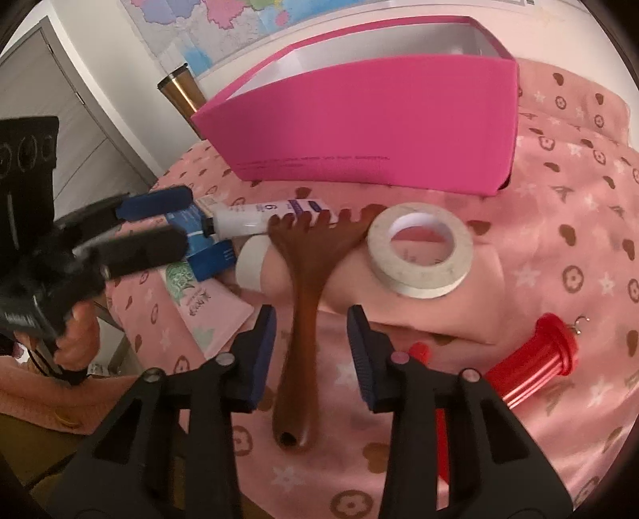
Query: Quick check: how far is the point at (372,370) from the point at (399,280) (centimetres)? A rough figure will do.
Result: Roughly 5 cm.
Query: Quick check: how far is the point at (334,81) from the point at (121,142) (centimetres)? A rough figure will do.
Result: Roughly 151 cm.
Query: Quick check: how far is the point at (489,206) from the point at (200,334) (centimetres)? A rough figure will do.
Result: Roughly 23 cm.
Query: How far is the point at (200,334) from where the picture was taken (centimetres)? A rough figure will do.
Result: The depth is 16 cm.
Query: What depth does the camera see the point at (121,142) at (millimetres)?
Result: Roughly 1004 mm from the viewpoint.
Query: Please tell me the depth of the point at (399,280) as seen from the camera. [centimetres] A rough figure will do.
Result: Maybe 11 cm.
